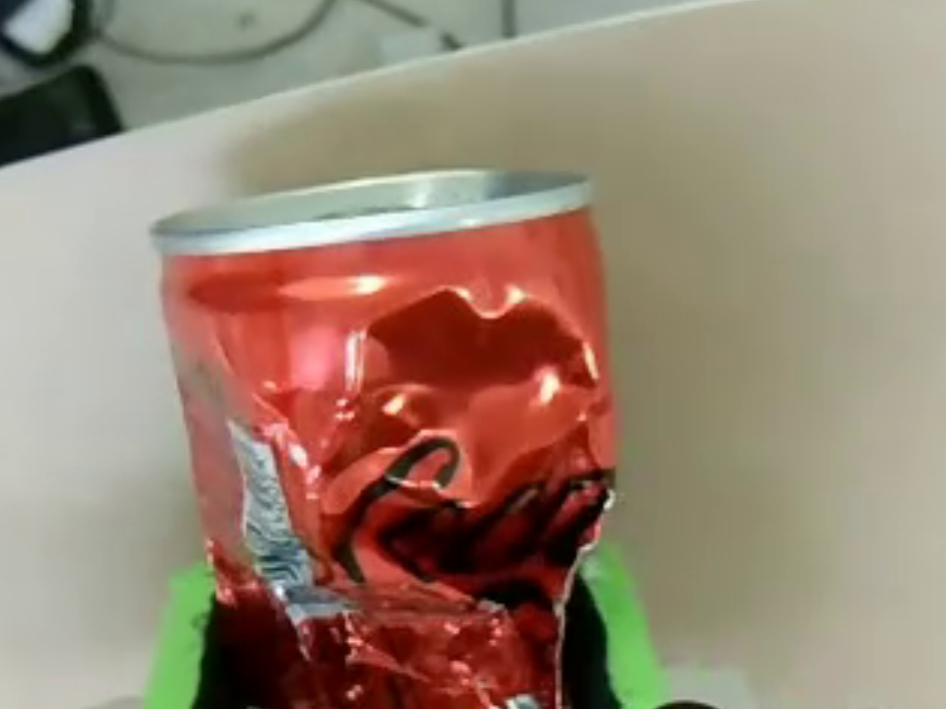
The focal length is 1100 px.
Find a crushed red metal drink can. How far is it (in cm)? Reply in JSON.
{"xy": [391, 343], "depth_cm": 11.0}
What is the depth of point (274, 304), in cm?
11.1
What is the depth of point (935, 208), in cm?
15.4
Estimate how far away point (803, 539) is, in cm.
17.0
